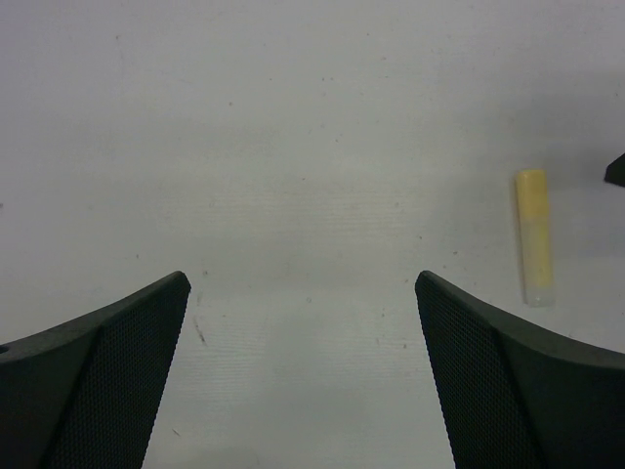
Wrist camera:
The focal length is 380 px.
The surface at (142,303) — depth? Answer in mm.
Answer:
114
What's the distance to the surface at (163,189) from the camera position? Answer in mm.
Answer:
335
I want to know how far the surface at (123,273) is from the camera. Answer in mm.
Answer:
329
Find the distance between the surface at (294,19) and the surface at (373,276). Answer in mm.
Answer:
247
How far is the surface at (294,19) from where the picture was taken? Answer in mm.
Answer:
351
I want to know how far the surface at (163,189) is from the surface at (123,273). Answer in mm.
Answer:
81
